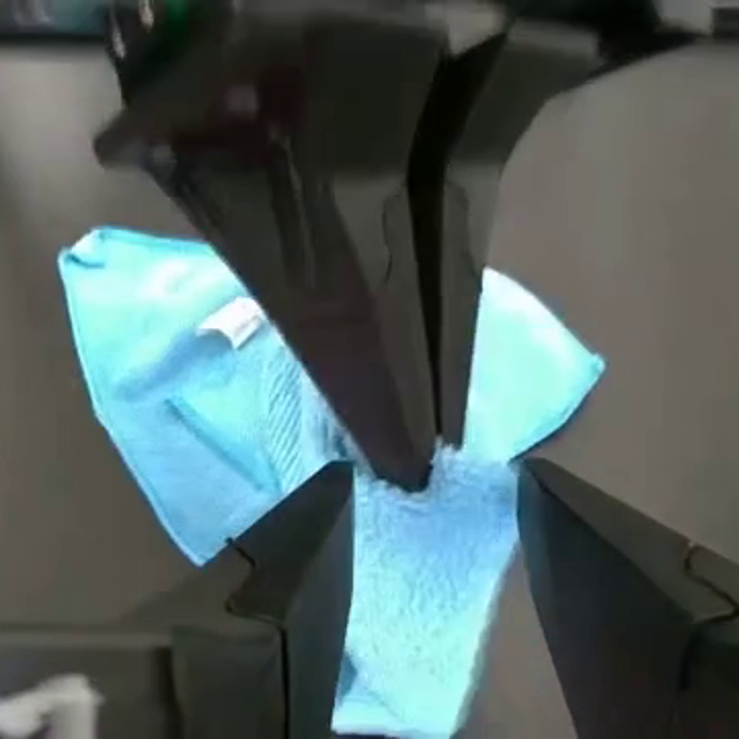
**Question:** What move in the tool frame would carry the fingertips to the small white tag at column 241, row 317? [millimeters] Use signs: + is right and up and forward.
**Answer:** [-66, -23, 183]

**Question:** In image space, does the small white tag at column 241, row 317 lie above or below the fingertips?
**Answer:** above

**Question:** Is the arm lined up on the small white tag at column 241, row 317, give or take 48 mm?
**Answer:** nope

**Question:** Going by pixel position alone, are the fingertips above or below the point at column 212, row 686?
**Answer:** above

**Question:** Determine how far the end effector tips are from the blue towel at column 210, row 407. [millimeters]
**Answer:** 183

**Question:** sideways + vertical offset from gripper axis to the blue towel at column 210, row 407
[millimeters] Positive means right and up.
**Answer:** [-77, -54]

